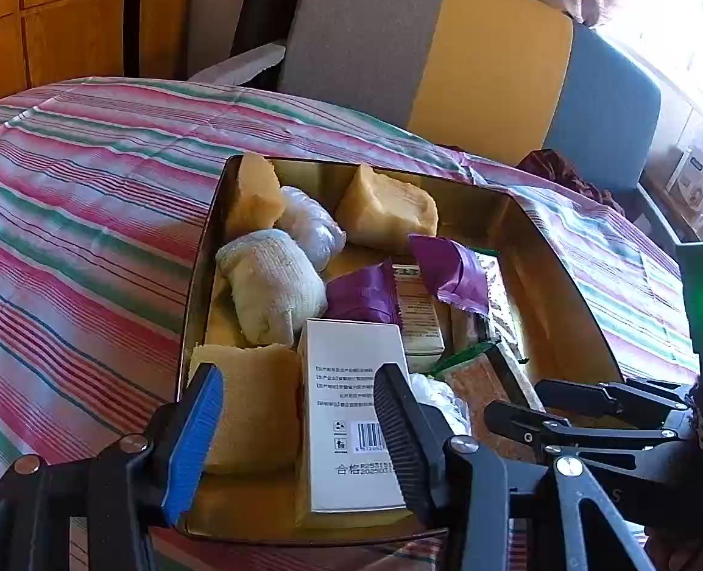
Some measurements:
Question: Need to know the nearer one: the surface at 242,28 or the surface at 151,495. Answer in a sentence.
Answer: For the surface at 242,28 versus the surface at 151,495, closer to the camera is the surface at 151,495.

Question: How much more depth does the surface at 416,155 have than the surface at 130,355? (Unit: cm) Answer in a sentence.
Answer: The range offset of the surface at 416,155 beyond the surface at 130,355 is 27.5 centimetres.

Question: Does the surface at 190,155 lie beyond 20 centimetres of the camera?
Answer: yes

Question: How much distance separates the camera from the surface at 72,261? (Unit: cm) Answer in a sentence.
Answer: The depth at the surface at 72,261 is 23.2 centimetres.

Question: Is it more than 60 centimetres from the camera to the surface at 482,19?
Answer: yes

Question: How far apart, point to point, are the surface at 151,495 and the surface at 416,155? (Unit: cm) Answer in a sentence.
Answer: A straight line from the surface at 151,495 to the surface at 416,155 would be 48.4 centimetres long.

